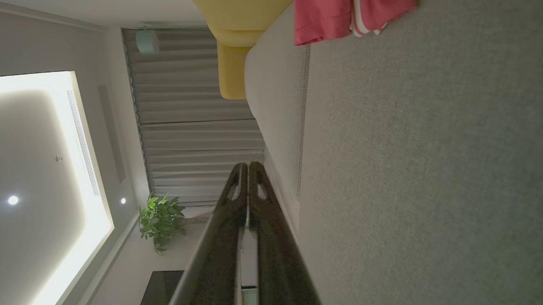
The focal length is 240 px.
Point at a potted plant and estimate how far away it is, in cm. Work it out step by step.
Pixel: (161, 216)
Opposite edges: (160, 199), (163, 250)
Size in the image = √((163 - 160)² + (250 - 199)²) = 51 px
Real size ≈ 69.1 cm
Distance from the camera = focal length × real size / size in the image = 240 × 69.1 / 51 = 325.2 cm
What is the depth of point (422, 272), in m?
0.148
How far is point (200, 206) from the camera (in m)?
4.160
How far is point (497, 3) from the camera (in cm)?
10.0
